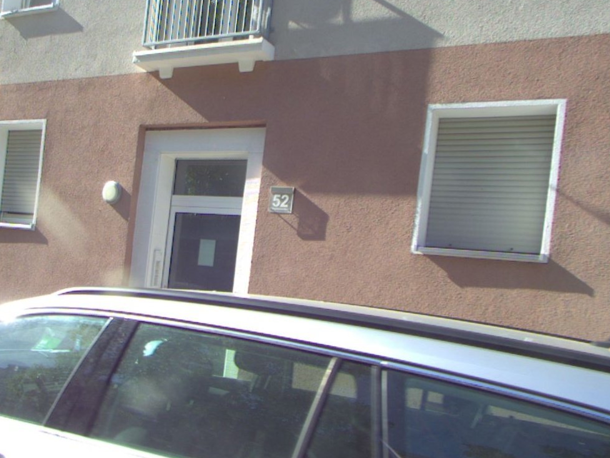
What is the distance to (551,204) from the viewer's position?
5.70m

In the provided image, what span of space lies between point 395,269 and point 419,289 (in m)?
0.27

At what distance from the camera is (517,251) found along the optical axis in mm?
6007

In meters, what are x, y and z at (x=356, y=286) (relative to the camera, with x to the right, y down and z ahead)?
(0.48, 0.54, 6.11)

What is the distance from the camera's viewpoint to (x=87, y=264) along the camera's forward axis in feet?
23.8

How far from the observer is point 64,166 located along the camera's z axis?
7573mm

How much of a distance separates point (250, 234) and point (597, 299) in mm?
3217

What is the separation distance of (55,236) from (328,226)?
3602mm

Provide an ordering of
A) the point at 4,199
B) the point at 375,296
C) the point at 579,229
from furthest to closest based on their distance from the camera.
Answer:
the point at 4,199 → the point at 375,296 → the point at 579,229

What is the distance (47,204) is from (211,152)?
2.36 m

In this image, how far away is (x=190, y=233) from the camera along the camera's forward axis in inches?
290

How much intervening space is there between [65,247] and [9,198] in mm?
1610

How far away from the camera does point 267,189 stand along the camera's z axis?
21.4 feet

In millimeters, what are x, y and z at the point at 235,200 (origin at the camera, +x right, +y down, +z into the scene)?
(-807, -319, 7169)

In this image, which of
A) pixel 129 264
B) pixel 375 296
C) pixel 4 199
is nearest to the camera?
pixel 375 296

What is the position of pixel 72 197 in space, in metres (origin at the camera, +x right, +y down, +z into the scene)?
(-2.92, -0.40, 7.46)

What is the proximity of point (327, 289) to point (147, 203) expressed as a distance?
8.16 feet

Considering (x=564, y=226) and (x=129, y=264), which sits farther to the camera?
(x=129, y=264)

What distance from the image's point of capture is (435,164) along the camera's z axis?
6.34m

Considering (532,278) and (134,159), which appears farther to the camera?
(134,159)

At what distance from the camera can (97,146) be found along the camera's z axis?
24.3 feet

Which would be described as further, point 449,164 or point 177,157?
point 177,157

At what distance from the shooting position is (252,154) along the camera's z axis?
22.3 feet
